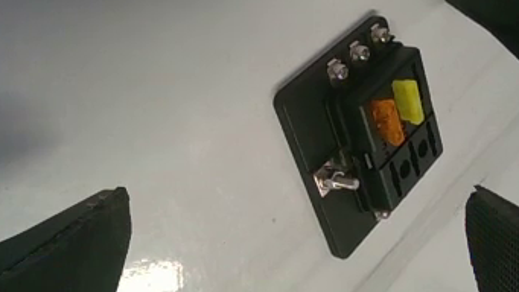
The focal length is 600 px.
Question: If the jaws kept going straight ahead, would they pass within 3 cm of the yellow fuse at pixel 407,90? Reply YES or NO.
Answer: NO

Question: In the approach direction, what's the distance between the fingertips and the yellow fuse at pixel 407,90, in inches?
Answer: Approx. 3.2 in

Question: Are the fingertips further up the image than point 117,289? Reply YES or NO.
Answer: YES

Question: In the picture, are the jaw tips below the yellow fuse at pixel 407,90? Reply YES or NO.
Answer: YES

